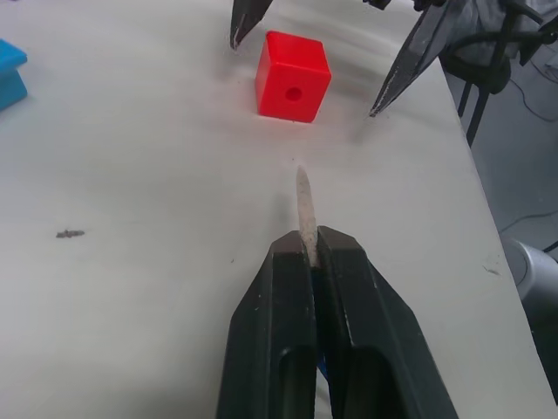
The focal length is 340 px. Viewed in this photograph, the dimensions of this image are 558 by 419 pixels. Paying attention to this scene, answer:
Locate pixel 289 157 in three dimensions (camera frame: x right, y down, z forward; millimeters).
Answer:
(4, -23, 153)

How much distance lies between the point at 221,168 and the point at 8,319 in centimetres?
8.2

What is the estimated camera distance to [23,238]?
3.92 inches

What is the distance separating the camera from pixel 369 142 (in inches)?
6.92

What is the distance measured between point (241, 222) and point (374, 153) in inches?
3.33

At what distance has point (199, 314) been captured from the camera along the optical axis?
0.10 m

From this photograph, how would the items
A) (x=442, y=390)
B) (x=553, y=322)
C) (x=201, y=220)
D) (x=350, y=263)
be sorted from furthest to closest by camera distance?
(x=553, y=322), (x=201, y=220), (x=350, y=263), (x=442, y=390)

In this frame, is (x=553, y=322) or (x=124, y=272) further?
(x=553, y=322)

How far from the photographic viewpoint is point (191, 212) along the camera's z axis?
0.395ft

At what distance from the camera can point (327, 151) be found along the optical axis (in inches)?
6.39

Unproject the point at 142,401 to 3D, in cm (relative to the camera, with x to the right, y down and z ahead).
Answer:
(-3.3, 4.7, 8.2)

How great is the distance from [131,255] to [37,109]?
7.7cm

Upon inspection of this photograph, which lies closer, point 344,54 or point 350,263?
point 350,263

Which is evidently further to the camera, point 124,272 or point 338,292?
point 124,272

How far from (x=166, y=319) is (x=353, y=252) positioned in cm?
5.6

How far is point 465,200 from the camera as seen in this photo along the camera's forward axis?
0.17m

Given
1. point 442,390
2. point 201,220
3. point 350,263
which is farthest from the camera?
point 201,220

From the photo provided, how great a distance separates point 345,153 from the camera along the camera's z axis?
0.17 m

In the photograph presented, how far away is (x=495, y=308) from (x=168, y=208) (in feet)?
0.42

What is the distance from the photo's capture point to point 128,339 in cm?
9.0

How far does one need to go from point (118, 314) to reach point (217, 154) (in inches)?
2.90

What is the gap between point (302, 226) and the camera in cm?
10.6

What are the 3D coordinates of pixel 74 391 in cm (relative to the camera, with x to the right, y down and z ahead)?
(-4.9, 4.3, 8.0)
